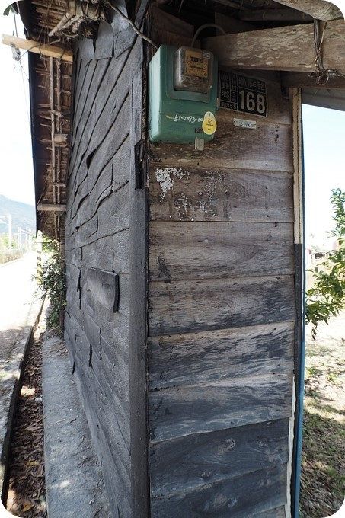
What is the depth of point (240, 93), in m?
1.525
